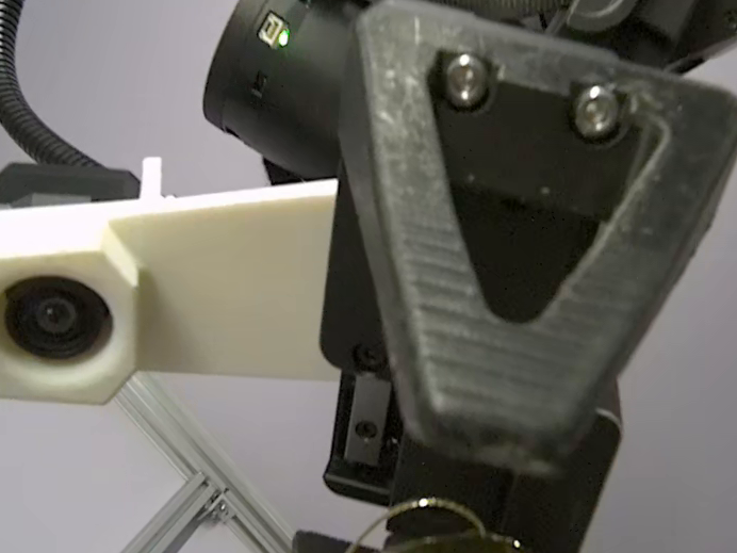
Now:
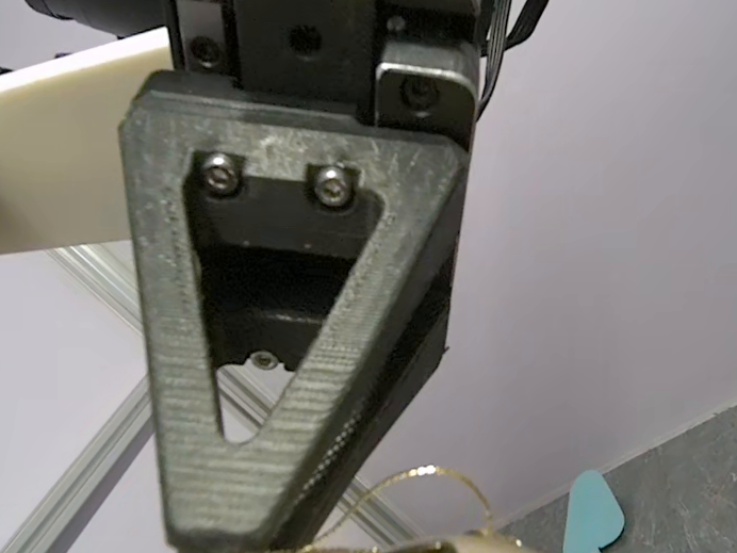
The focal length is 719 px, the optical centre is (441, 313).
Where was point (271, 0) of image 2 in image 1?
moved
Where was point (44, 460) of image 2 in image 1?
out of view
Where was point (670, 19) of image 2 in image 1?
hidden
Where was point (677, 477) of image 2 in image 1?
out of view
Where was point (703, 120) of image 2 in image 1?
out of view
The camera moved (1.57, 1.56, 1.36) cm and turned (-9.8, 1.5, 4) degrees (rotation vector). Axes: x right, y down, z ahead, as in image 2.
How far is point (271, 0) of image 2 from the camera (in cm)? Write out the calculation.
Same point in image 1: it moved, so can't triangulate
Estimated depth ≈ 12.8 cm
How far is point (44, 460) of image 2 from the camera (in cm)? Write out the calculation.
Same point in image 1: out of view, so can't triangulate
Estimated depth ≈ 71.8 cm
